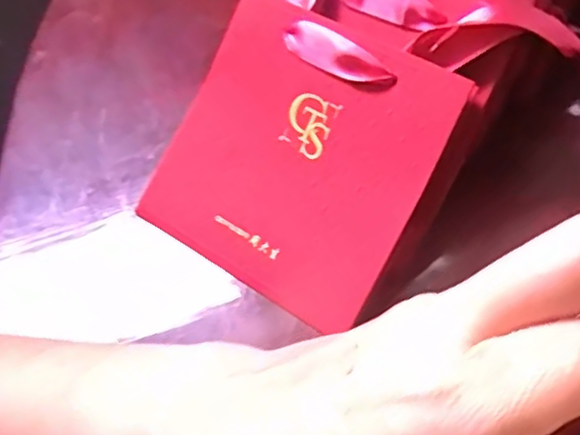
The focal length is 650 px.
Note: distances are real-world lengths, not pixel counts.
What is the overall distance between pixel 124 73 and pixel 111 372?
0.885 ft

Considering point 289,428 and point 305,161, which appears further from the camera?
point 305,161

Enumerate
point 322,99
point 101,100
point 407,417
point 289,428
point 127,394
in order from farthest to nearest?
point 101,100 > point 322,99 > point 127,394 > point 289,428 > point 407,417

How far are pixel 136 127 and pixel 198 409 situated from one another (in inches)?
10.21

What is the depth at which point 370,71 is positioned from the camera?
0.316 metres

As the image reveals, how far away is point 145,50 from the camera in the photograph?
446mm

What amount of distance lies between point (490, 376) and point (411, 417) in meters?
0.018

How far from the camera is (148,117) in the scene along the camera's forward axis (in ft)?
1.350

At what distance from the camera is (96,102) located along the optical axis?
16.66 inches

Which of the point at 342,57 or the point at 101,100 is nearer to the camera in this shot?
the point at 342,57

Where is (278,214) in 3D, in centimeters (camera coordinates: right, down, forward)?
(-0.6, -0.2, 34.2)

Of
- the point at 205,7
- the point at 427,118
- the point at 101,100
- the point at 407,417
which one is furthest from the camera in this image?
the point at 205,7

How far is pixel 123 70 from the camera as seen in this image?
17.04 inches

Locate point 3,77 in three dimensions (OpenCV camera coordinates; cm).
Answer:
(-20.9, -10.3, 50.3)

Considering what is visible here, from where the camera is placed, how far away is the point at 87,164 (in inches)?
15.67

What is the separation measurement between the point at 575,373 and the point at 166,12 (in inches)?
16.25

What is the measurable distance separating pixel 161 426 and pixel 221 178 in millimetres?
188

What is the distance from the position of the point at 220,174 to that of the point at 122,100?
10.9 centimetres

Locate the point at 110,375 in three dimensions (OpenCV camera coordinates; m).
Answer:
(-0.054, 0.048, 0.207)

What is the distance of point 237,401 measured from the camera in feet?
0.583

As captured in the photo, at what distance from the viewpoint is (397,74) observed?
0.310 meters

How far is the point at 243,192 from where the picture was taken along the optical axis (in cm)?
34.9

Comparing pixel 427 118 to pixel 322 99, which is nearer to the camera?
pixel 427 118
